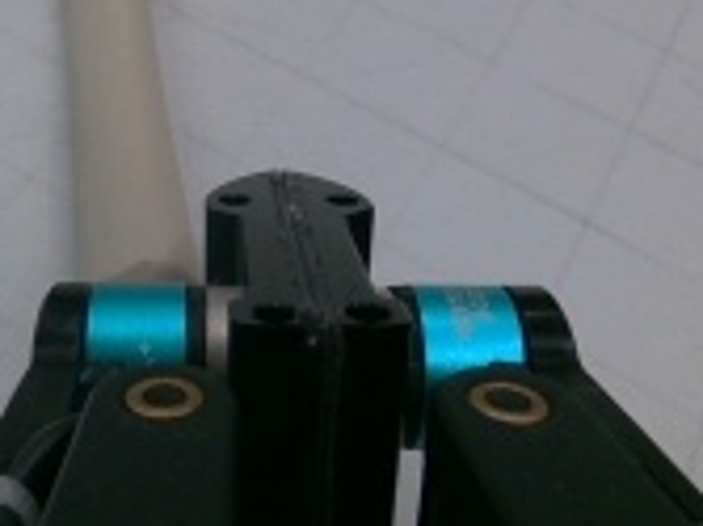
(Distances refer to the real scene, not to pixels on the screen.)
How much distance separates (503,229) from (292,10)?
0.050 metres

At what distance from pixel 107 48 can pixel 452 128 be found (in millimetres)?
55

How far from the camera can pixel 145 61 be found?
0.138 meters

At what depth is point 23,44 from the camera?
0.454 feet

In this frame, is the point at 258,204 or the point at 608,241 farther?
the point at 608,241

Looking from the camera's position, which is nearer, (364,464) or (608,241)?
(364,464)

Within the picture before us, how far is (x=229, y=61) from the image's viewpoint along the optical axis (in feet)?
0.474

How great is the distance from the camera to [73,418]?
0.230 ft

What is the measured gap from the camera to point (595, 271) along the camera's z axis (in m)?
0.139

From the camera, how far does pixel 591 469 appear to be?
6.5cm

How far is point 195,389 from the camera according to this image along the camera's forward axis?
0.068 m

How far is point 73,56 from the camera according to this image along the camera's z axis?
0.137m

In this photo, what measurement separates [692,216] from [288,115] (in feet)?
0.204

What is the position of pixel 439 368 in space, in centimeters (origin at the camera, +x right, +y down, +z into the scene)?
(0.7, 0.9, 7.8)

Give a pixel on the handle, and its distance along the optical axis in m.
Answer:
(115, 107), 0.132 m

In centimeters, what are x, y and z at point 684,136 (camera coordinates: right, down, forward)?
(5.1, -2.0, 15.4)

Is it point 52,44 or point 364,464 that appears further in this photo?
point 52,44
